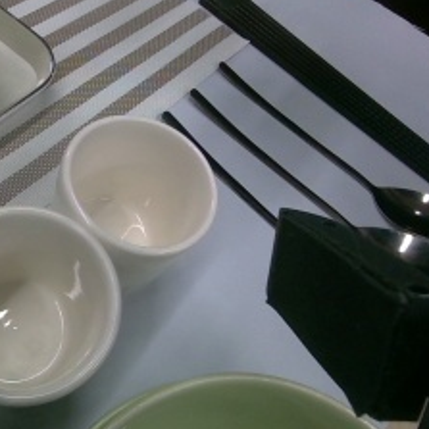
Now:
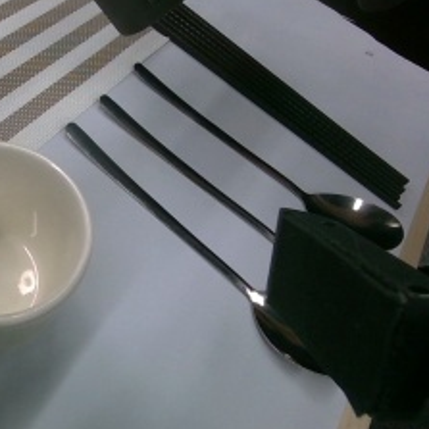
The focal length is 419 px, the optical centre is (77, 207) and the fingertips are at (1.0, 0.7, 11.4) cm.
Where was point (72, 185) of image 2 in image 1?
[201, 159]
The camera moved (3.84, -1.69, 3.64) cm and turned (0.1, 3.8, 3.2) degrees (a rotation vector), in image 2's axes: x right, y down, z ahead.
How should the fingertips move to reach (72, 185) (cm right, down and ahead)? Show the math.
In image 1: (201, 159)
Lens distortion: small
Without the rotation = (201, 159) rotated by (-0.1, -3.8, -3.2) degrees = (169, 155)
Shift in x = 169 - 72 = 97 px
Pixels from centre = 169 - 77 = 92 px
Depth = (focal length * move right - pixels from centre * move ahead) / shift = (419 * 3.84 - 92 * 3.64) / 97 = (1608.96 - 334.88) / 97 = 1274.08 / 97 = 13.1 cm
Right of the camera = (x - centre x) * depth / focal length = (72 - 77) * 13.1 / 419 = -0.2 cm
Down from the camera = (y - centre y) * depth / focal length = (185 - 207) * 13.1 / 419 = -0.7 cm
Offset = (right, down, depth) - fingertips = (-0.2, -0.7, 13.1) - (1.0, 0.7, 11.4) = (-1.2, -1.4, 1.7) cm
Is that point where the fingertips would close? no
